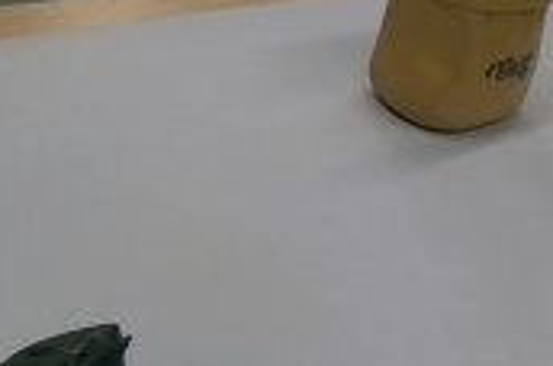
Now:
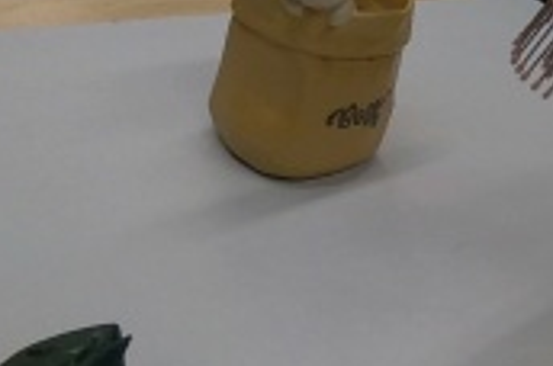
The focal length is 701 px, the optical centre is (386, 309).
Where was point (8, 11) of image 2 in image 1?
[158, 3]
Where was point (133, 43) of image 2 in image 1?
[280, 22]
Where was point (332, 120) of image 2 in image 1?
[491, 72]
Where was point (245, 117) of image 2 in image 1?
[410, 75]
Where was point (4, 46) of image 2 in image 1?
[173, 30]
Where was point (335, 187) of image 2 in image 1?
[489, 139]
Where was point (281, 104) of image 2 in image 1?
[445, 59]
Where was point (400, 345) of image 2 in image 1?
out of view
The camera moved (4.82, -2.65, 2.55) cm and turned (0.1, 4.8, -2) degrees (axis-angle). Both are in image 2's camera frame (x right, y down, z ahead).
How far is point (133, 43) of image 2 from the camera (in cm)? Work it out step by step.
Match in image 1: (280, 22)
Lens distortion: small
Without the rotation = (280, 22) rotated by (-0.1, -4.8, 2) degrees = (229, 14)
Shift in x = 229 - 133 = 96 px
Pixels from centre = 229 - 386 = -157 px
Depth = (focal length × move right - pixels from centre × move ahead) / shift = (701 × 4.82 - (-157) × 2.55) / 96 = (3378.82 - (-400.35)) / 96 = 3779.17 / 96 = 39.4 cm
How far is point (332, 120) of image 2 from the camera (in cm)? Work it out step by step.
Match in image 1: (491, 72)
Lens distortion: small
Without the rotation = (491, 72) rotated by (-0.1, -4.8, 2) degrees = (440, 78)
Shift in x = 440 - 332 = 108 px
Pixels from centre = 440 - 386 = 54 px
Depth = (focal length × move right - pixels from centre × move ahead) / shift = (701 × 4.82 - 54 × 2.55) / 108 = (3378.82 - 137.7) / 108 = 3241.12 / 108 = 30.0 cm
